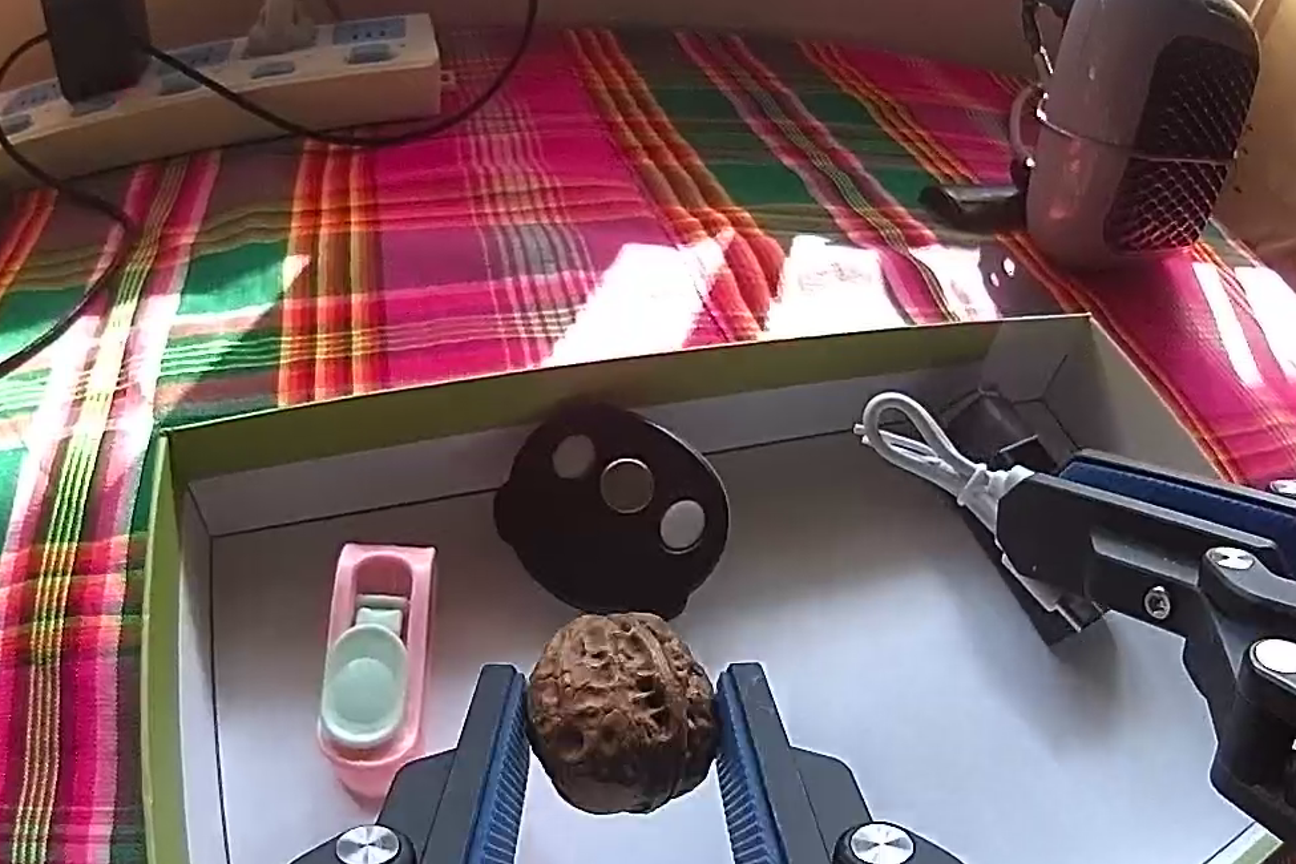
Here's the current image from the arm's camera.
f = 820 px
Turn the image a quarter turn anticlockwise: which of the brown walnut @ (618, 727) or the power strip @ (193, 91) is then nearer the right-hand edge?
the brown walnut
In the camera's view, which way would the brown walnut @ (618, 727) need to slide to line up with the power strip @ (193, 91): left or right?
left
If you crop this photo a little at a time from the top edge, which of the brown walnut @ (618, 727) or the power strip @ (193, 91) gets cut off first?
the power strip
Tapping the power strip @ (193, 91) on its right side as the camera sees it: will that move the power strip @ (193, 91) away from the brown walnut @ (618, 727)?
yes
